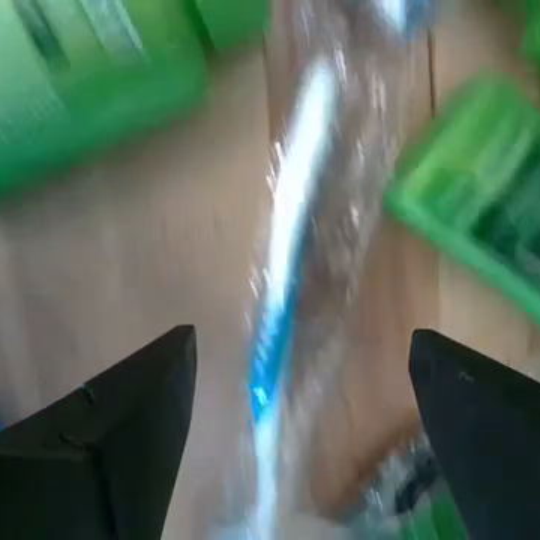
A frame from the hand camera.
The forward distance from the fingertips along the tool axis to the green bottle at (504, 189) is 0.8 cm.
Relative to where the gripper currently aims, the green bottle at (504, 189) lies 4.2 cm to the right and 3.7 cm up.
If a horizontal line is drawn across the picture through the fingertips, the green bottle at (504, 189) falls above it.
